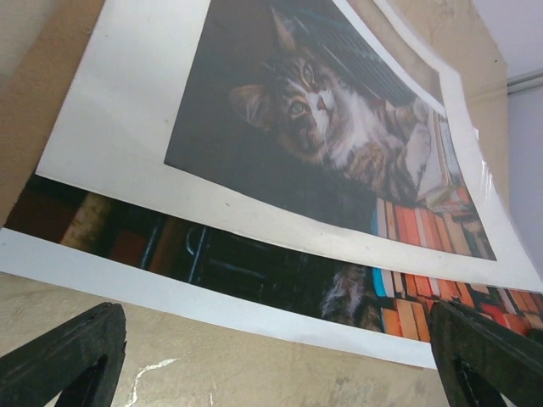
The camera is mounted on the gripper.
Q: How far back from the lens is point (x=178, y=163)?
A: 18.3 centimeters
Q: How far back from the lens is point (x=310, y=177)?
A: 25.0 centimeters
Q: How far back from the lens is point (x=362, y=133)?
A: 30.2 centimeters
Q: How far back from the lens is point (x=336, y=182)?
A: 26.8 centimeters
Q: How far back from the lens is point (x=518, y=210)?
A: 65.7 centimeters
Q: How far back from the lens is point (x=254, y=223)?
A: 21.3 centimeters
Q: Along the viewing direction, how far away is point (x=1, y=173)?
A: 13.3 centimeters
